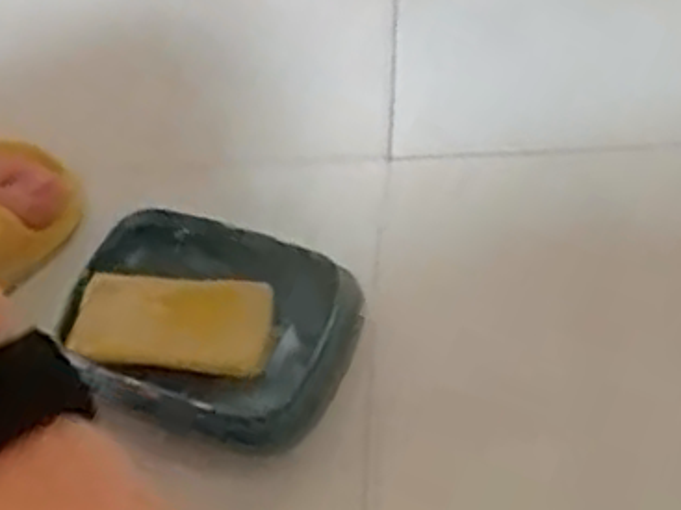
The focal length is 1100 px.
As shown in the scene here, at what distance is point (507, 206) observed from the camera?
607mm

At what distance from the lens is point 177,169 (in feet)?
2.173

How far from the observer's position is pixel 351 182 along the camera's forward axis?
2.084 feet

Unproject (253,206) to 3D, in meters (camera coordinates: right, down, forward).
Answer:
(-0.049, -0.028, 0.634)

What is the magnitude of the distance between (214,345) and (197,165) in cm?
18.1

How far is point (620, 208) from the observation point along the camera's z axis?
1.914ft

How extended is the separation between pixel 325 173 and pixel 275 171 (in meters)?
0.030

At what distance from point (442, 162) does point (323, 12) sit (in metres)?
0.195

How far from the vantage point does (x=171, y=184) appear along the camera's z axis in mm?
651

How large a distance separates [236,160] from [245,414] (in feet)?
0.680

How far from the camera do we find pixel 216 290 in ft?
1.748

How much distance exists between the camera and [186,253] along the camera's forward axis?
0.571 meters

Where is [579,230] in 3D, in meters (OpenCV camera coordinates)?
(0.130, -0.013, 0.587)

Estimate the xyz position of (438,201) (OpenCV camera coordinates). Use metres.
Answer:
(0.056, -0.031, 0.618)

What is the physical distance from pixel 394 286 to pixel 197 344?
124mm

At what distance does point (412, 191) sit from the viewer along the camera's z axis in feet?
2.045

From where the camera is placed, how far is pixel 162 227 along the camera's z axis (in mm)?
578

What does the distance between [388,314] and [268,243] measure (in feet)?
0.250
